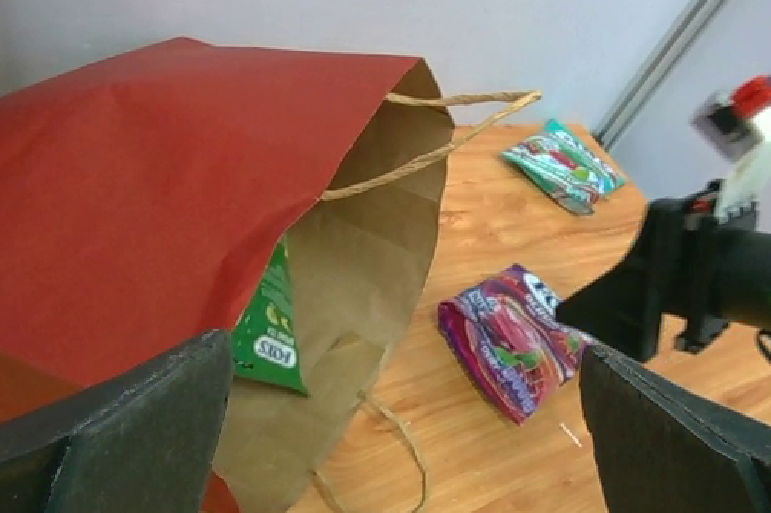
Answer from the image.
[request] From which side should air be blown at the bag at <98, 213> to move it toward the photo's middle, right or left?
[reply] left
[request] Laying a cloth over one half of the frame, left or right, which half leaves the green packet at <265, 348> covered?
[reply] left
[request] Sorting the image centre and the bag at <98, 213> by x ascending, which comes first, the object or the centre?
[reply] the object
